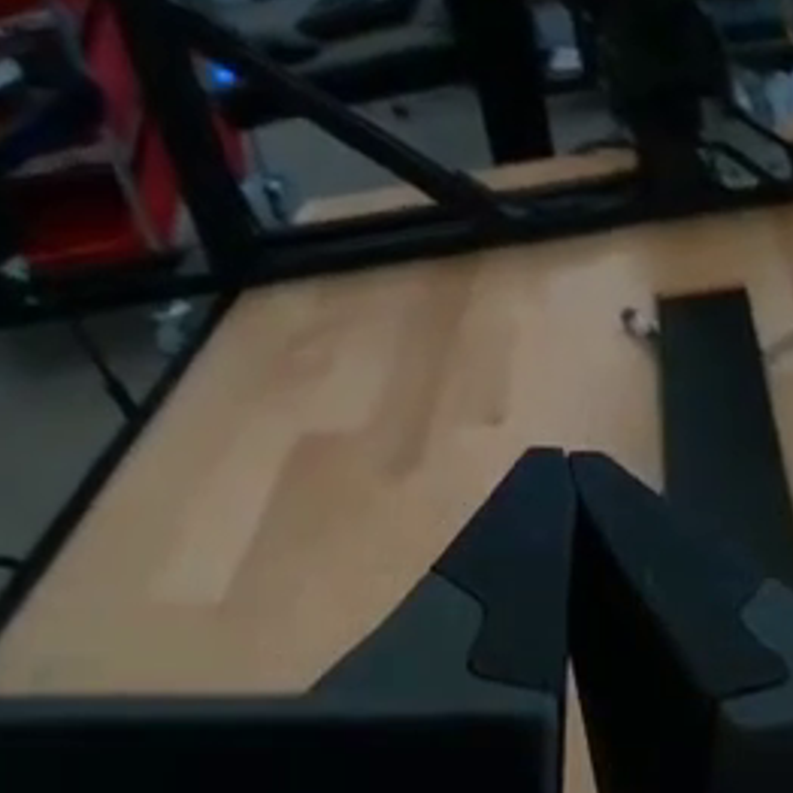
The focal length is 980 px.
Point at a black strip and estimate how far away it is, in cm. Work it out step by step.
Position in the image: (724, 464)
Opposite edges: (663, 464), (779, 440)
Size in the image = sqrt((779 - 663)^2 + (464 - 440)^2) = 118 px
Actual size ≈ 5.0 cm
Distance = focal length * actual size / size in the image = 980 * 5.0 / 118 = 41.5 cm
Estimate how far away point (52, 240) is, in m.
2.480
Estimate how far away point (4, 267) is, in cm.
86.7
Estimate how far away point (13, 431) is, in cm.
240.3
